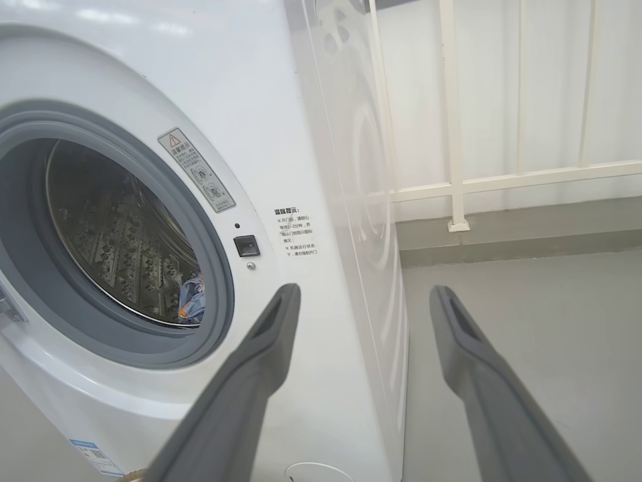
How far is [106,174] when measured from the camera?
2.287ft

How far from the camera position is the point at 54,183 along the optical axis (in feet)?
1.657

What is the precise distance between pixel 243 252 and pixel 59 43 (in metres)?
0.229

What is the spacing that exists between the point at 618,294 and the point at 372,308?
2.672 ft

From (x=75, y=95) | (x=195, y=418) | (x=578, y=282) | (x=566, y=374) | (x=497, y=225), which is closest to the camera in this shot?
(x=195, y=418)

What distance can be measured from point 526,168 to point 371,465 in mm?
1090

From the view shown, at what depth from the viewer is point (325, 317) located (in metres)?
0.327

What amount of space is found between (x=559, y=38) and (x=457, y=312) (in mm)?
1237

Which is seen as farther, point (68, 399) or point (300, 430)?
point (68, 399)

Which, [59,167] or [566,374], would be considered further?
[566,374]

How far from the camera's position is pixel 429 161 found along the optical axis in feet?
3.860

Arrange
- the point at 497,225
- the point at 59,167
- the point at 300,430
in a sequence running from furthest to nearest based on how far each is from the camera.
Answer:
the point at 497,225
the point at 59,167
the point at 300,430

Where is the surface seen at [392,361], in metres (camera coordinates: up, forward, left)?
(-0.201, 0.521, -0.119)

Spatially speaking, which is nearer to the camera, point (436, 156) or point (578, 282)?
point (578, 282)

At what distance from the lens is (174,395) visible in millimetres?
480

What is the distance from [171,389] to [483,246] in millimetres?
977

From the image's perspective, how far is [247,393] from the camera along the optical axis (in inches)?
2.79

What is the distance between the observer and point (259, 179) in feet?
0.935

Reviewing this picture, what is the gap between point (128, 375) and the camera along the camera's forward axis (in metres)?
0.490

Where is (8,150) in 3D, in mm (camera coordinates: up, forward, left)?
(94, 369, 326)

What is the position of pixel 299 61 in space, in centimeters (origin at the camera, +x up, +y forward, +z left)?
(12.9, 25.0, 1.5)

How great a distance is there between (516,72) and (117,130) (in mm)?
1124

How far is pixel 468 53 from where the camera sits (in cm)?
101.6
